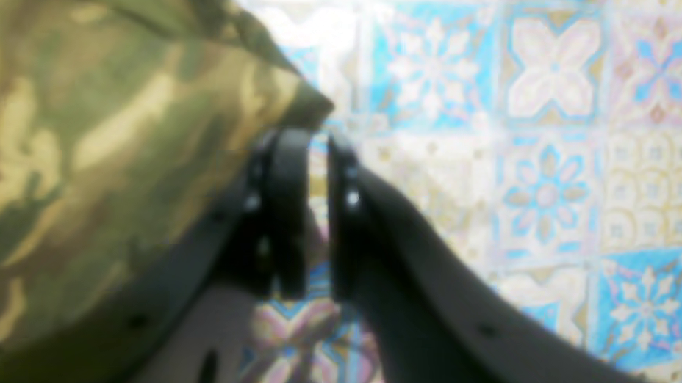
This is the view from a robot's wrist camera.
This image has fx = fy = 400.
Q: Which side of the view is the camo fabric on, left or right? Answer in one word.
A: Left
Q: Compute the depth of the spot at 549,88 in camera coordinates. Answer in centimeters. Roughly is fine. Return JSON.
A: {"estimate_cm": 28}
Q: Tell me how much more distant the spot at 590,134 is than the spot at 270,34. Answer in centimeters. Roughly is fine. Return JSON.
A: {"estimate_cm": 7}
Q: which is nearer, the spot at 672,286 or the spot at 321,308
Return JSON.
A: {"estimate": "spot at 321,308"}
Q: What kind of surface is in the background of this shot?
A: It's a surface with a colourful patchwork of decorative tile patterns.
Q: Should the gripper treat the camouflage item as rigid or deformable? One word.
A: Deformable
